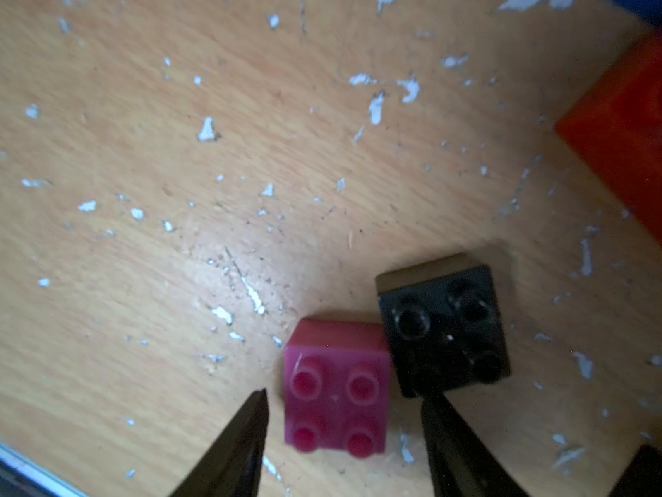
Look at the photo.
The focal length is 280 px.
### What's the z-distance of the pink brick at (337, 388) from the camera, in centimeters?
8.2

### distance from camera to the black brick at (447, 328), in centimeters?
7.8

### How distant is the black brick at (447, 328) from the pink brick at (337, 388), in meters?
0.035

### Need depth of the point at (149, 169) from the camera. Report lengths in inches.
3.9

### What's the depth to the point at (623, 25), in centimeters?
7.9

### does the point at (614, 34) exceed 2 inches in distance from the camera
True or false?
true

